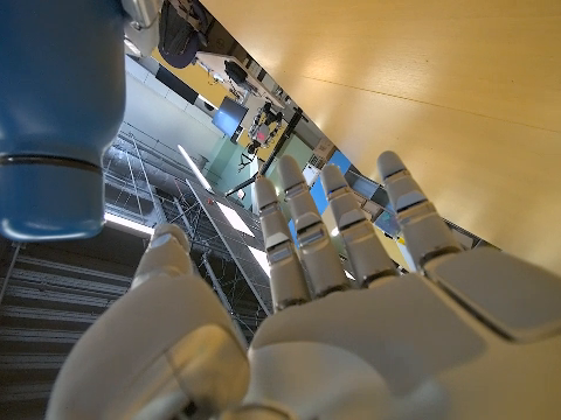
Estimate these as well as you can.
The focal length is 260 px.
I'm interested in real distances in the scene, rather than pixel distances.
Q1. Please give distance of the spot at pixel (546, 231) from the spot at pixel (466, 180).
A1. 21.6 centimeters

Q2. The spot at pixel (305, 88) and the spot at pixel (164, 191): distance?
A2. 600.2 centimeters

Q3. How big is the depth gap between the spot at pixel (305, 88) and the spot at pixel (507, 40)?
A3. 64.2 centimeters

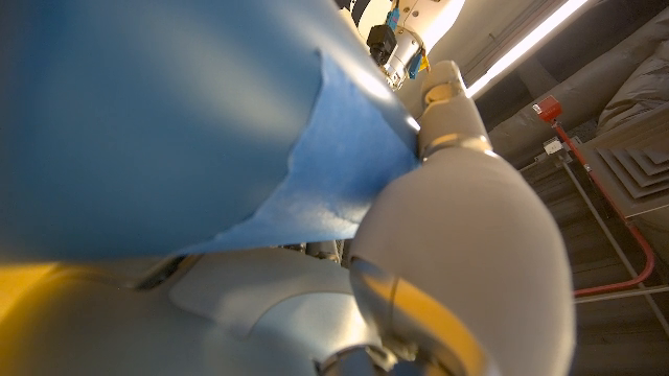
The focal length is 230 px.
Q4. Please give distance of the spot at pixel (172, 63) from the spot at pixel (518, 128).
A4. 296.7 centimeters

Q5. The spot at pixel (466, 71) and the spot at pixel (191, 38): distance?
A5. 447.5 centimeters

Q6. How big is the depth gap between the spot at pixel (466, 71) and the spot at pixel (191, 38)?
A6. 353.5 centimeters

